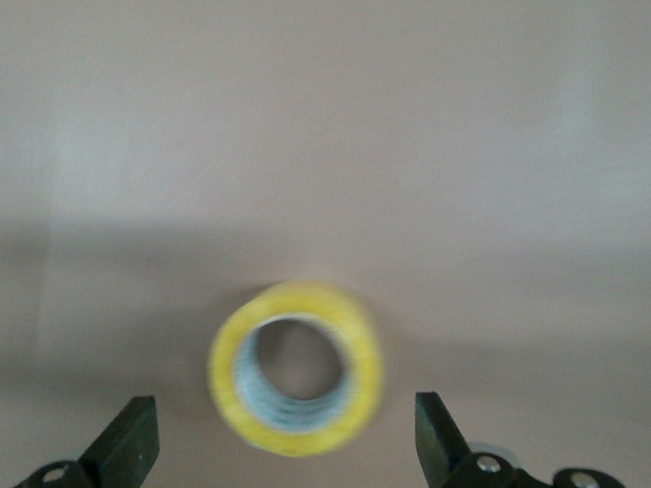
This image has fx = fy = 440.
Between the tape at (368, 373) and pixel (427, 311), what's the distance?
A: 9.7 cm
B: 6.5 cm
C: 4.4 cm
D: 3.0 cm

B

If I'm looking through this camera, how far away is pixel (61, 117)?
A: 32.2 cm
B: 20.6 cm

A

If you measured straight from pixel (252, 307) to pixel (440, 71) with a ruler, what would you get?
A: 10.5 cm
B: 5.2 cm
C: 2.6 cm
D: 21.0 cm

D

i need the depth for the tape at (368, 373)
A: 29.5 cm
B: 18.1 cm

A

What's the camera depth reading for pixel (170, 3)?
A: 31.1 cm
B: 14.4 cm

A

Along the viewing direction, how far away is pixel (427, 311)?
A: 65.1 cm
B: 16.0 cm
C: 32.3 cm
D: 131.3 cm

C

